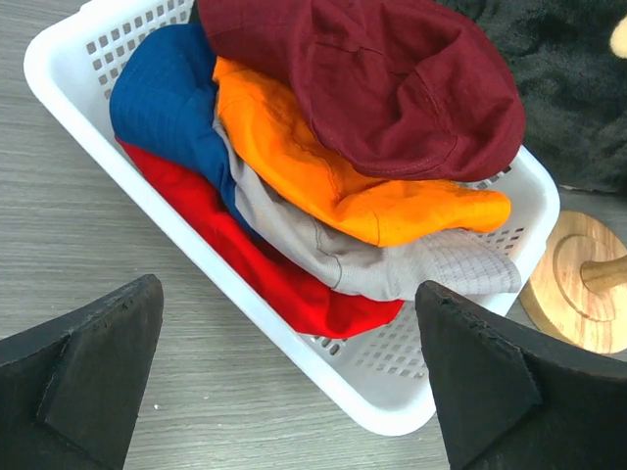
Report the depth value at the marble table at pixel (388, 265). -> Not in frame.
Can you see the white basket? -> Yes.
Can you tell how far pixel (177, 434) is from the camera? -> 30.7 centimeters.
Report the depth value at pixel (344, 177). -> 30.4 centimeters.
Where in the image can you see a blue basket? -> Not in frame.
